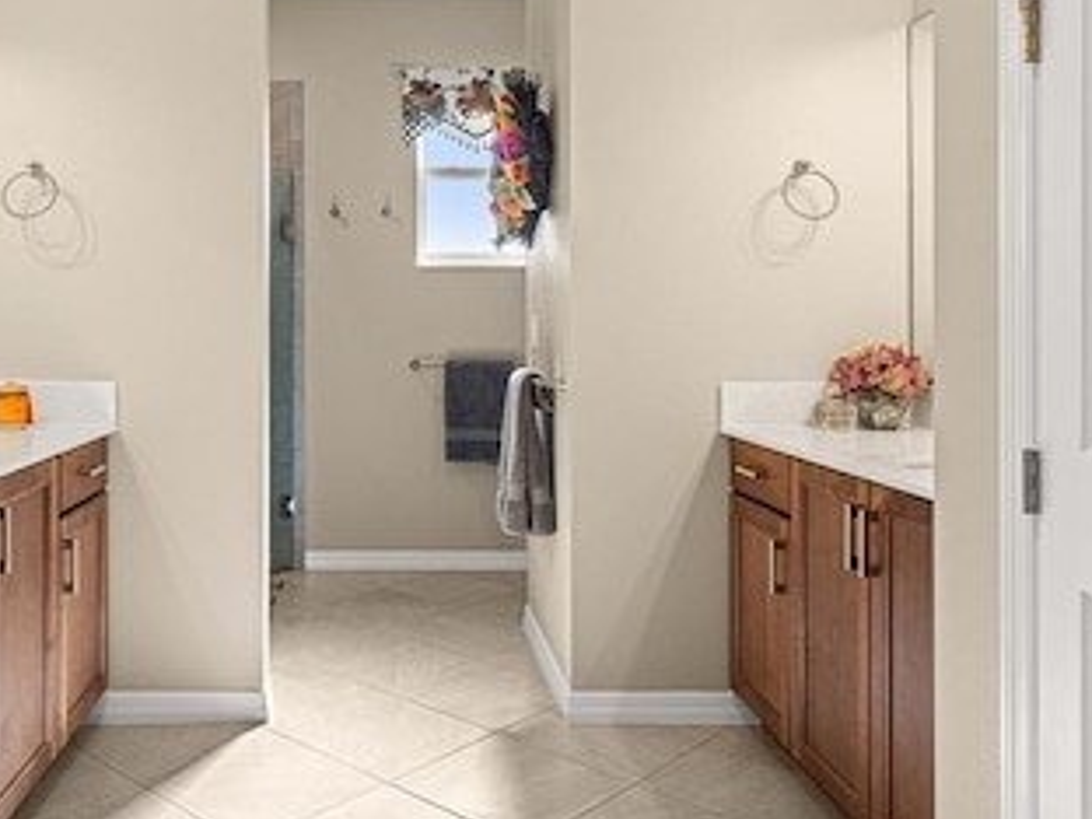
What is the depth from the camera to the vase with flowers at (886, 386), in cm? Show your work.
Edge pixels: (826, 381), (933, 381)
Physical span across the line of sight ≈ 29.6 cm
Span in pixels = 933 - 826 = 107 px
Focal length ≈ 1150 px
Depth = focal length × physical span / span in pixels = 1150 × 29.6 / 107 = 318.1 cm
